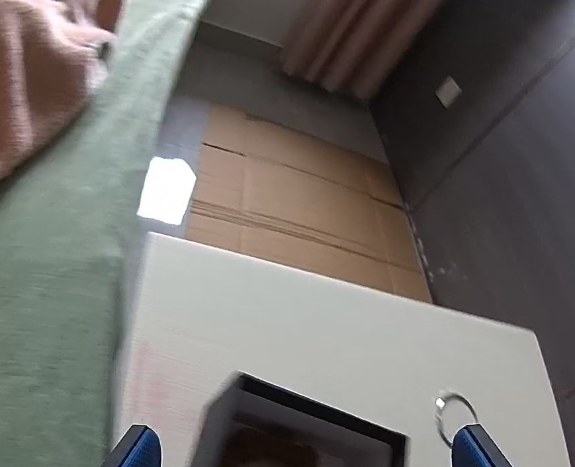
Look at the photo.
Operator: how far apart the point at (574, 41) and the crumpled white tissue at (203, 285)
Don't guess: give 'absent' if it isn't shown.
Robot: absent
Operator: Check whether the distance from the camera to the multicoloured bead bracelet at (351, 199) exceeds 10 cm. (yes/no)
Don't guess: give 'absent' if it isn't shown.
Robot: absent
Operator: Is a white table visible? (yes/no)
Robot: yes
